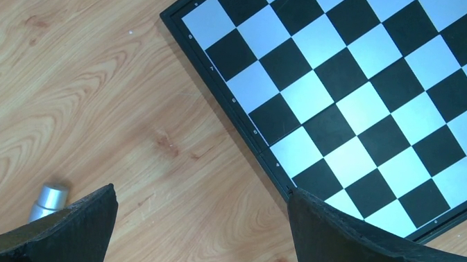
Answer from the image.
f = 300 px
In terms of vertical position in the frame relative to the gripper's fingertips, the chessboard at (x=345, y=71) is further up.
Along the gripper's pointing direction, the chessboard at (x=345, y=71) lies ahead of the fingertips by 15 centimeters.
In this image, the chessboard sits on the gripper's right.
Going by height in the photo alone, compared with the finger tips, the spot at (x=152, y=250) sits lower.
